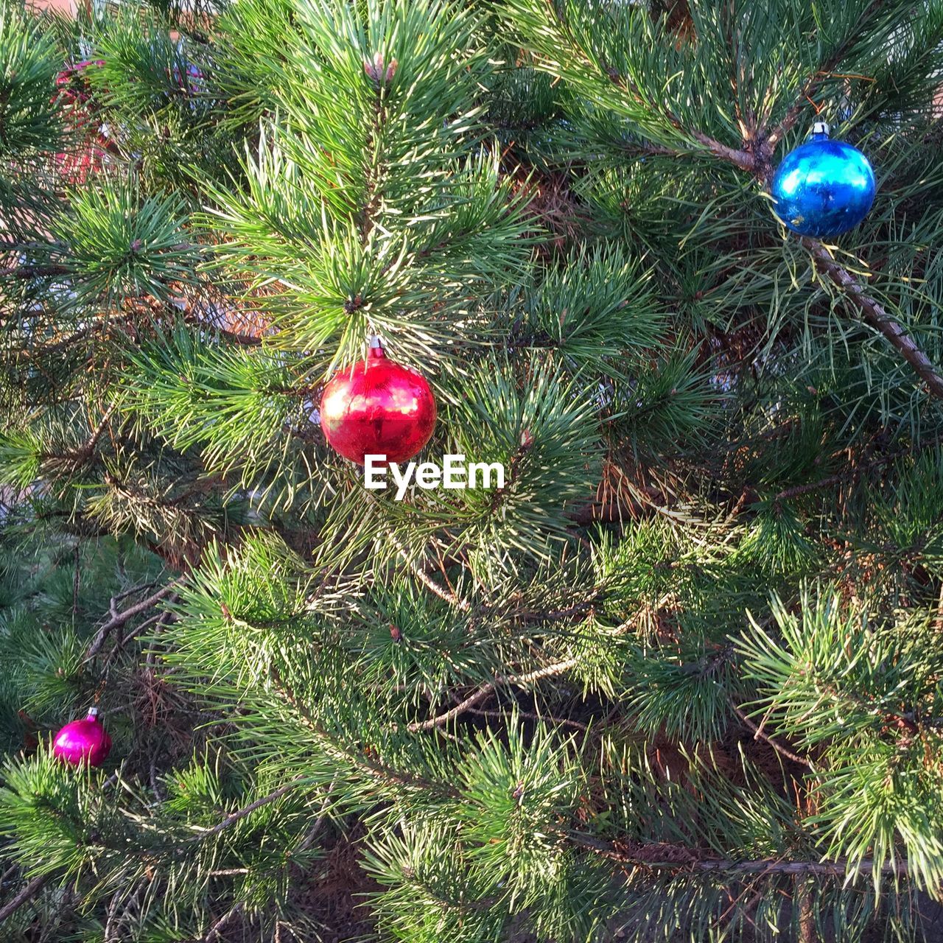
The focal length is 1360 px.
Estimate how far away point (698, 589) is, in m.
1.113
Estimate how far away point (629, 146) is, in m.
0.936
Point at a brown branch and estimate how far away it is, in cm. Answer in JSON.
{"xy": [730, 865], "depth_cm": 103.9}
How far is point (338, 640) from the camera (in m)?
1.093
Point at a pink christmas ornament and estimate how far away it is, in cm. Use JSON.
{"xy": [83, 741], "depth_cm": 131.6}
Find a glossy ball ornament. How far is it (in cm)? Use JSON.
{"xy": [377, 409], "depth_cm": 79.0}
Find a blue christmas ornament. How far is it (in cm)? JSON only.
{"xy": [824, 187], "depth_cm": 79.5}
